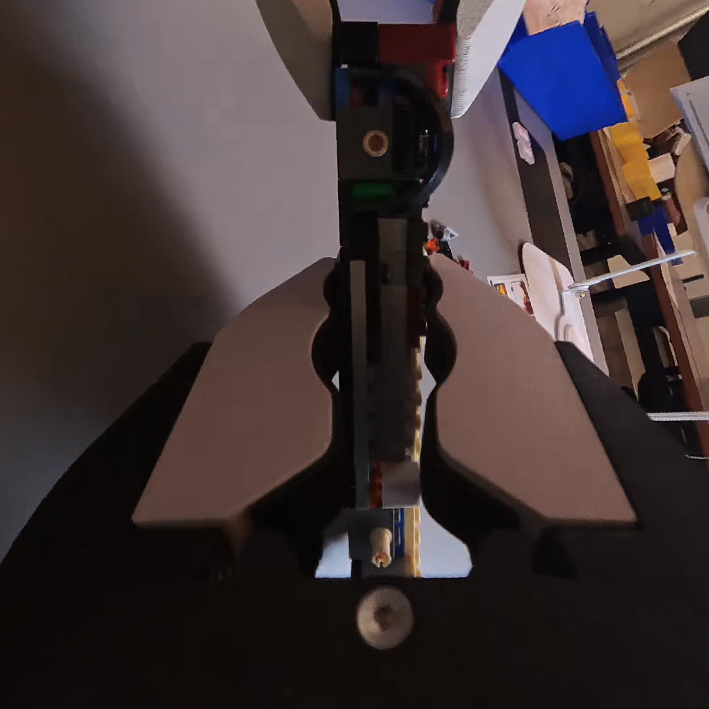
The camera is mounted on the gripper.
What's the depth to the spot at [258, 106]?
206 millimetres
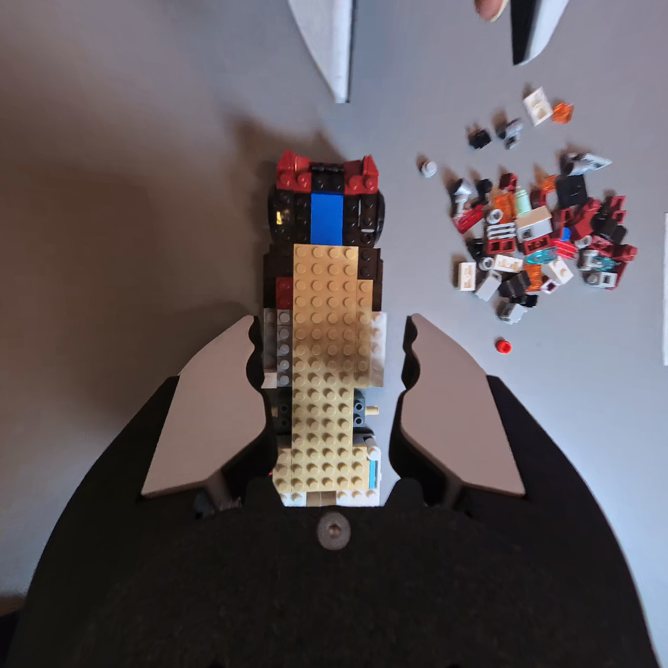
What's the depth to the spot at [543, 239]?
166 millimetres
